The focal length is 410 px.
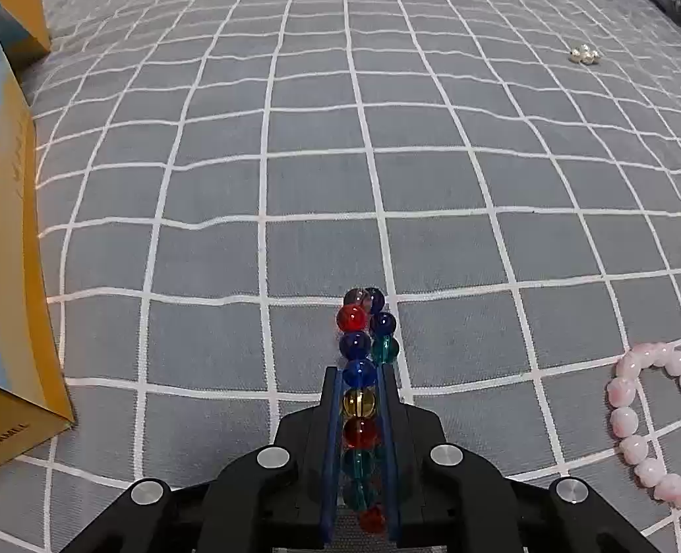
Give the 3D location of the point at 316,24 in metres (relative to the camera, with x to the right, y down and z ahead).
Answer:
(-0.020, -0.197, 0.274)

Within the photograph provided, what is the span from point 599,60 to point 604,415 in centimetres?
31.9

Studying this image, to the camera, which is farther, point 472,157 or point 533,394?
point 472,157

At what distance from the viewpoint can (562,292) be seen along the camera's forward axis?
0.154 m

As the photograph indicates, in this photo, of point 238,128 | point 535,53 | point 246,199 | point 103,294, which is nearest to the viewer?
point 103,294

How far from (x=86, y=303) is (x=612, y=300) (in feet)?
0.754

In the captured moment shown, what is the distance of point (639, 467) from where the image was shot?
0.355 ft

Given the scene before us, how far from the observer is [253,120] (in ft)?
0.666

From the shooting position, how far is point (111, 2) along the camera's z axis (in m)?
0.363

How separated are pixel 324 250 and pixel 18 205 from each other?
160mm

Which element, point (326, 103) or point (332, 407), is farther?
point (326, 103)

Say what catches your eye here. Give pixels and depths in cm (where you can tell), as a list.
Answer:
- pink bead bracelet (666, 425)
- grey checked bedspread (360, 148): 19.0 cm
- multicolour bead bracelet (363, 339)

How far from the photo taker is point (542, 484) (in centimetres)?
11.5

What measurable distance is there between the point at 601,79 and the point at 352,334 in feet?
1.000

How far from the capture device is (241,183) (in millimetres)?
180

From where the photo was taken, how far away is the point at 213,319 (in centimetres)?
14.9

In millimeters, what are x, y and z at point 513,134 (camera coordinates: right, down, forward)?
(95, -79, 201)

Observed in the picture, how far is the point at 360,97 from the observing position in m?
0.212
